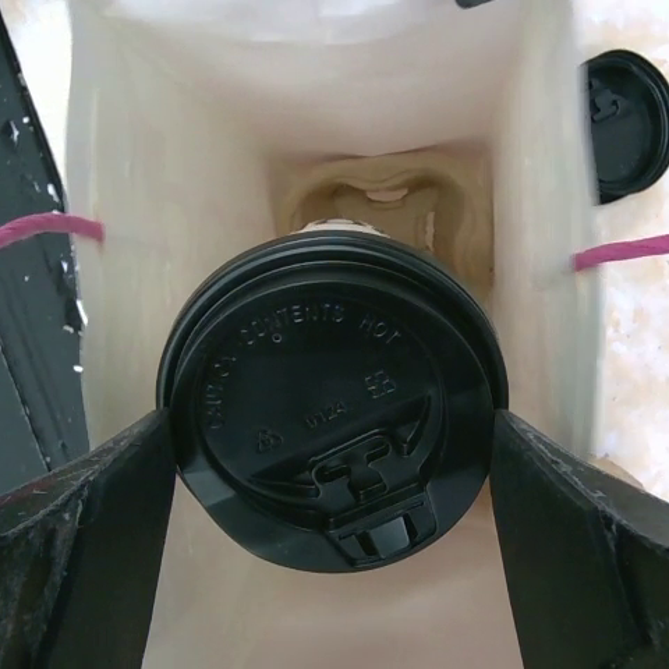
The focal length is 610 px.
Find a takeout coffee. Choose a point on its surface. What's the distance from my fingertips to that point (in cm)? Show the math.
Where the fingertips would meet: pixel (335, 421), depth: about 14.9 cm
Takeout coffee: pixel (329, 397), depth: about 14.2 cm
Forward = object depth - fingertip depth = 14.2 - 14.9 = -0.7 cm
Right of the fingertips: about -0.1 cm
Down from the fingertips: about -0.7 cm
Total distance = sqrt(forward^2 + right^2 + down^2) = sqrt((-0.7)^2 + (-0.1)^2 + (-0.7)^2) = 1.0 cm
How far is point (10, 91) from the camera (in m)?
0.371
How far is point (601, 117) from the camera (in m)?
0.398
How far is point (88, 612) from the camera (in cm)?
8.9
